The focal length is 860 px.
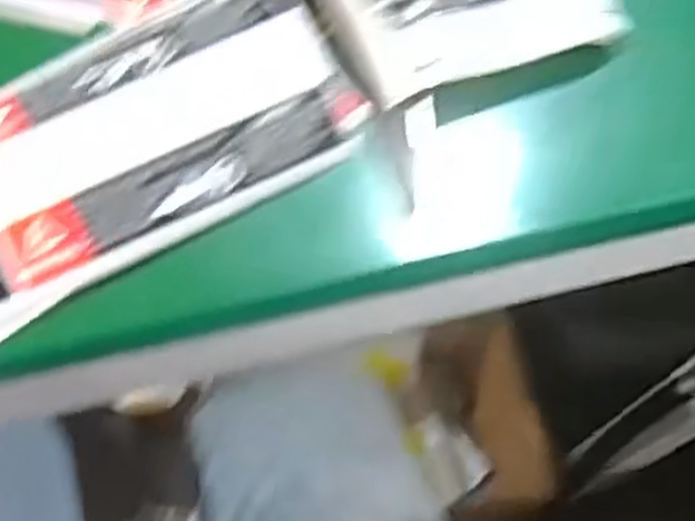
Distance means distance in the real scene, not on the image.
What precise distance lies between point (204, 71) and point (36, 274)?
88 mm

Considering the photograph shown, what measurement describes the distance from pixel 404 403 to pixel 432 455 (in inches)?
2.90

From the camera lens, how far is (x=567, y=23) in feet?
1.076

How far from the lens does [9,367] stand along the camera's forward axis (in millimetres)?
260

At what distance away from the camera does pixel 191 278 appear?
0.943 ft

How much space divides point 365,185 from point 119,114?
90 millimetres

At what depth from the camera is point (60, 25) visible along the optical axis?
0.317 metres

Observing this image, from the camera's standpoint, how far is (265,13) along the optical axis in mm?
297

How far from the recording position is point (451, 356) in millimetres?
1110

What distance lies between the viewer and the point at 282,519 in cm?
44.2

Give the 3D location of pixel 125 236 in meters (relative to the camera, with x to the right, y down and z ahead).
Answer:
(-0.070, -0.008, 0.264)

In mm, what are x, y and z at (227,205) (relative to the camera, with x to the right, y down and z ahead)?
(-40, -18, 282)

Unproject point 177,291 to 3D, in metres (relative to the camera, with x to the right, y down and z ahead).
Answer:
(-0.058, 0.010, 0.287)

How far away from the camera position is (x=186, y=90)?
11.13 inches

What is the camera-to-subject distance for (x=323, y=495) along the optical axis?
43.6 centimetres
